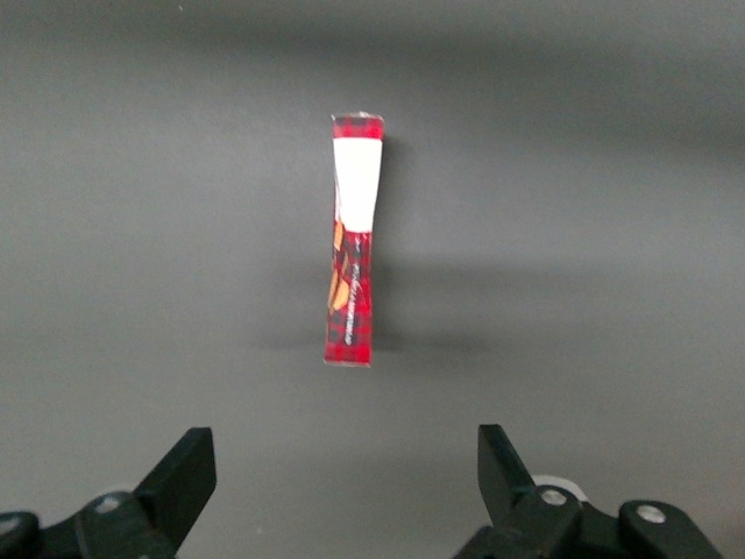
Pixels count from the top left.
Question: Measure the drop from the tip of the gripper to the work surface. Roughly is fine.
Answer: 33 cm

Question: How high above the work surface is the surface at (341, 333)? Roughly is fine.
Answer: 10 cm

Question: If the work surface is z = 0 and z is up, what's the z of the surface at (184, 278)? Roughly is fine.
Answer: 0 cm

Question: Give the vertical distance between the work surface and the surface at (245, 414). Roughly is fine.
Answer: 0 cm

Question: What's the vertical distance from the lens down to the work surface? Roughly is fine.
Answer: 48 cm

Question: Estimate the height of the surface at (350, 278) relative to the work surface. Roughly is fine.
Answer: 10 cm

